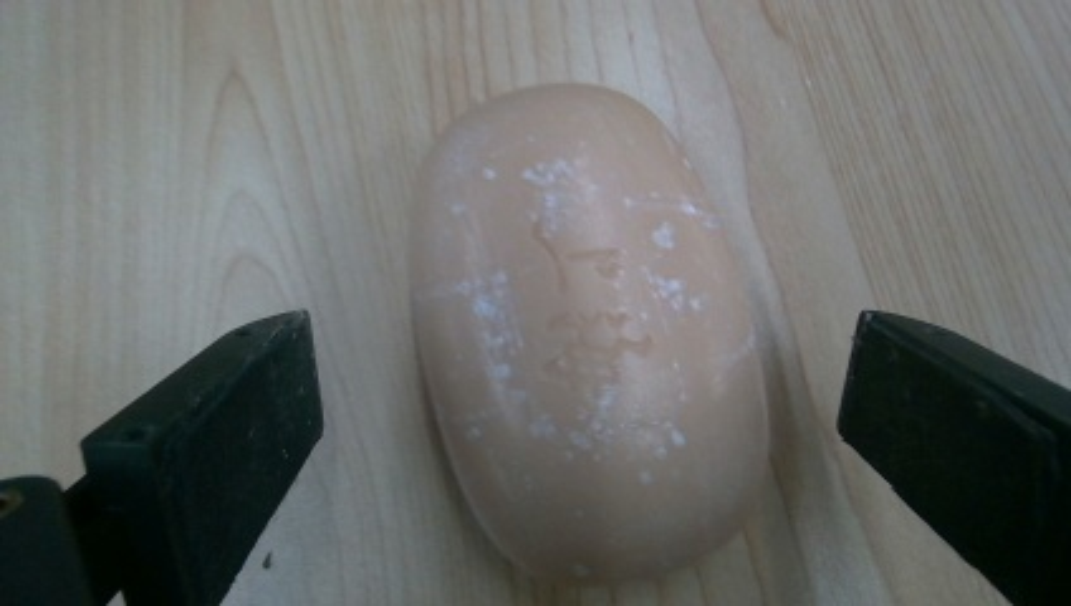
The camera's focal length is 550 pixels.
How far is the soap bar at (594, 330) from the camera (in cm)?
9.4
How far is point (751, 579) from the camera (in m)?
0.104
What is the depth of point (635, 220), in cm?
9.1
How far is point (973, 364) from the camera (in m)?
0.069
